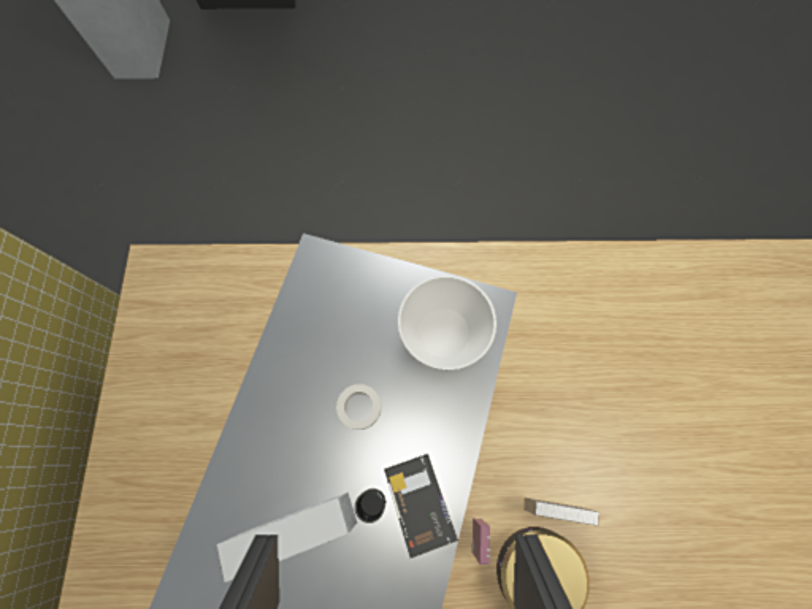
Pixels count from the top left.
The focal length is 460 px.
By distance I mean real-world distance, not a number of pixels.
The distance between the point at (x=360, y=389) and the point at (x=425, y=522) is 0.18 meters.
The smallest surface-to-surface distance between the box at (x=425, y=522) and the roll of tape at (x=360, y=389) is 0.05 meters.
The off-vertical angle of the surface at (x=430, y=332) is 90 deg.
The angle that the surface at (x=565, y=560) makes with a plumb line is 90 deg.
